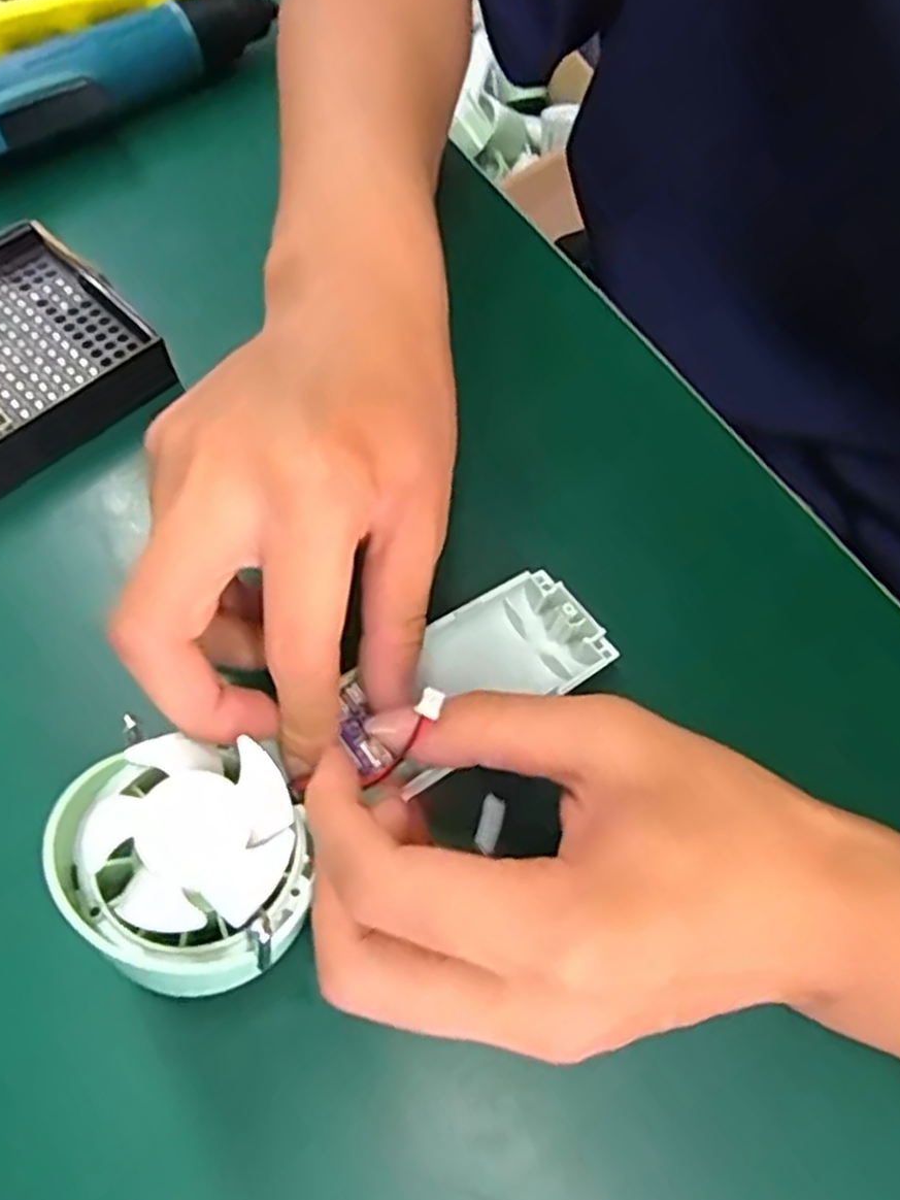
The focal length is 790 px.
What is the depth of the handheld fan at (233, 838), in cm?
23.1
